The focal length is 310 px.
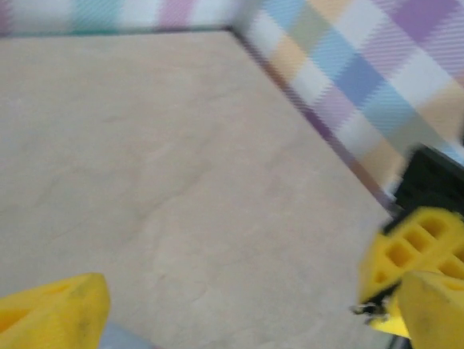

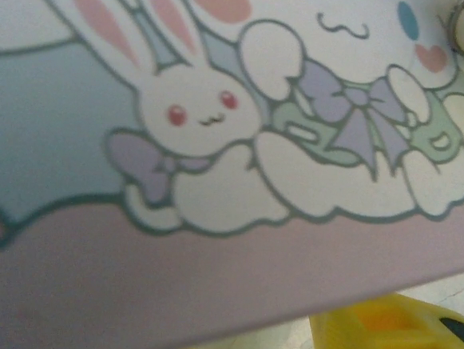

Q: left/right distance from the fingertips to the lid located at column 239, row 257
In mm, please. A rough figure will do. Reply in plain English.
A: Around 2 mm to the left.
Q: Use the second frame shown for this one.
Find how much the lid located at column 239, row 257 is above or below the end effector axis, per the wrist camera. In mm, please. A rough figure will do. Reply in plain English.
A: Shift 51 mm up to line up.
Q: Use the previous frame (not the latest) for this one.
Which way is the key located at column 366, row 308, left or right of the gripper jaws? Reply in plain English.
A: I'd say right.
